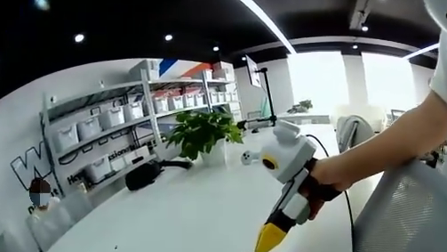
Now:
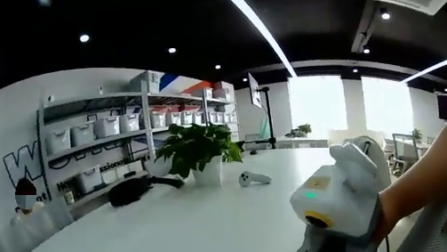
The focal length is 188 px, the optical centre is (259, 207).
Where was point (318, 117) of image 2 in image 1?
[319, 92]
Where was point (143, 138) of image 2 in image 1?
[148, 124]
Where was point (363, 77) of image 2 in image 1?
[363, 53]
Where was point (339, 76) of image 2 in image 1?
[339, 51]
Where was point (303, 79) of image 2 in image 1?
[303, 56]
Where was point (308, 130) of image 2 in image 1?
[310, 106]
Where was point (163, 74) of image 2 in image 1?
[161, 60]
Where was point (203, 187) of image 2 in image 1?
[210, 167]
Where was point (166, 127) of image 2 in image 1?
[169, 112]
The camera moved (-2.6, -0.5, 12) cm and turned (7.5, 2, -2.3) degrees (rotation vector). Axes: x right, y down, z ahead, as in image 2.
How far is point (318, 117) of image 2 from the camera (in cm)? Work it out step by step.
Same point in image 1: (319, 92)
Lens distortion: too large to triangulate
Estimated depth ≈ 485.6 cm
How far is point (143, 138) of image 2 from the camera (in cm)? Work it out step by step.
Same point in image 1: (148, 124)
Lens distortion: too large to triangulate
Estimated depth ≈ 245.6 cm
